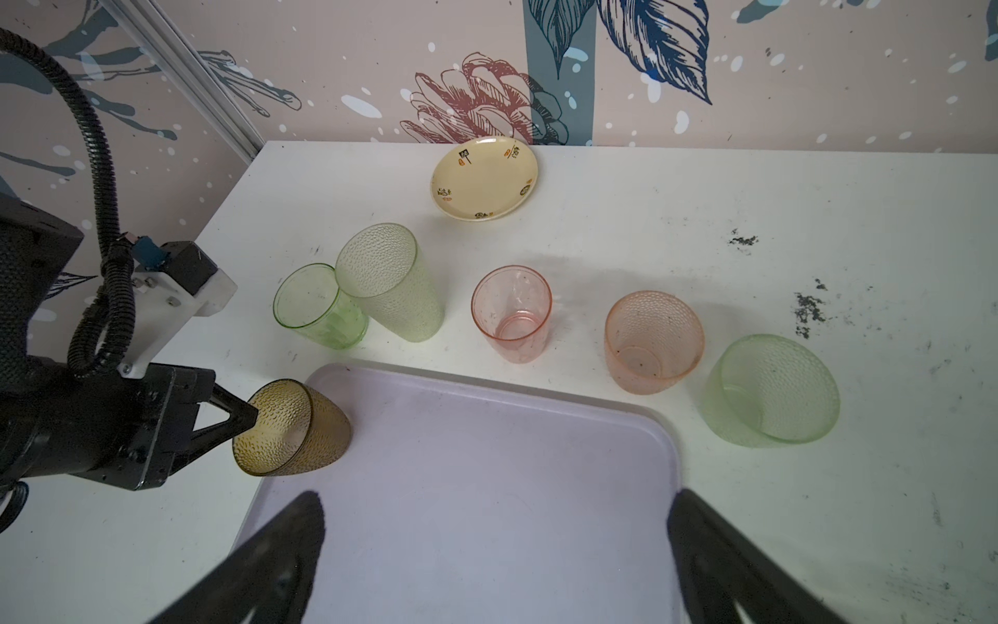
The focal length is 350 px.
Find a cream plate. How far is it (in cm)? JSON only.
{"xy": [483, 180], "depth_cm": 50.1}
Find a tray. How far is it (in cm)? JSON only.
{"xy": [497, 499], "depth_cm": 31.2}
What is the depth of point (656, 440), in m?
0.31
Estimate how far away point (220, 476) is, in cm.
36.9
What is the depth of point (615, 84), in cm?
44.6
